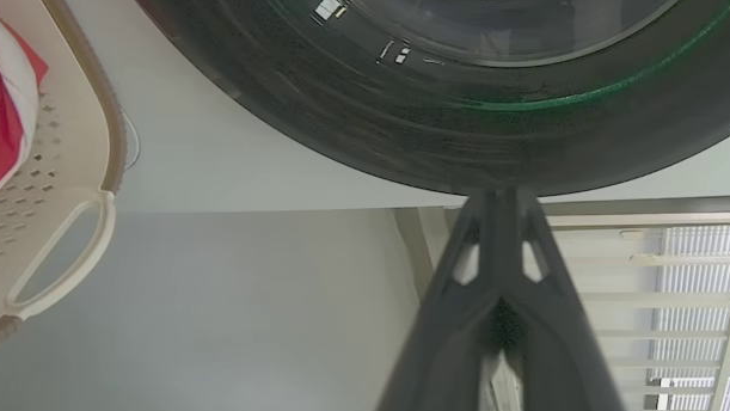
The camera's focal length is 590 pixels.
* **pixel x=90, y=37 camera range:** 0.46 m
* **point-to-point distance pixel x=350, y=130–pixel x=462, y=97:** 0.08 m
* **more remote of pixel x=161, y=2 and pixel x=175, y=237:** Pixel x=175, y=237
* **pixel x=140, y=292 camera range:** 0.75 m
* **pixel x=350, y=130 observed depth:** 0.41 m
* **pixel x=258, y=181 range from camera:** 0.54 m
